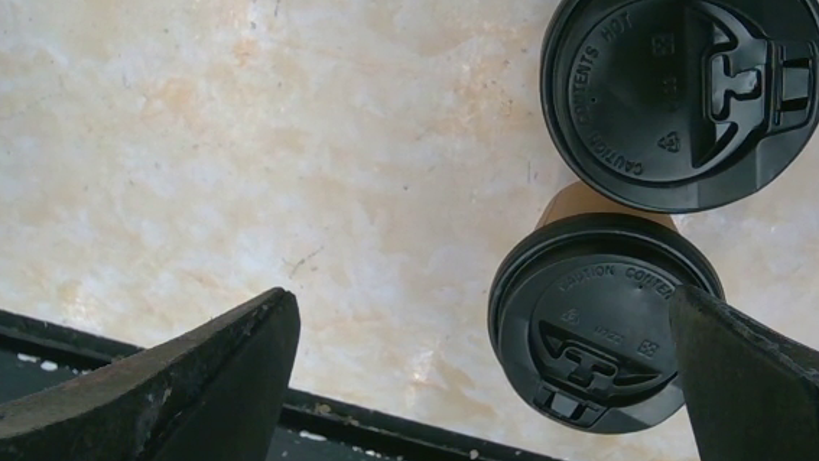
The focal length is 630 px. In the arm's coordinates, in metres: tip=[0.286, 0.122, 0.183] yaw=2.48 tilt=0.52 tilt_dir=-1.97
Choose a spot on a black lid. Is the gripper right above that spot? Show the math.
Black lid: pixel (689, 41)
Spot straight below the gripper: (540, 132)
Gap right in the image ≈ 0.050 m
Gap up in the image ≈ 0.054 m
Image right, in the arm's axes = (cos(yaw), sin(yaw)) = (cos(2.48), sin(2.48)) = (-0.789, 0.614)
Image up, in the arm's axes = (-sin(yaw), cos(yaw)) = (-0.614, -0.789)
Move = gap right * image right + gap up * image up = 0.050 * (-0.789, 0.614) + 0.054 * (-0.614, -0.789) = (-0.073, -0.012) m
Target = tip + move = (0.286, 0.122) + (-0.073, -0.012) = (0.213, 0.110) m
Length of the move = sqrt((-0.073)^2 + (-0.012)^2) = 0.074 m
Lined up (within 0.02 m)? 0.074 >= 0.02, so no
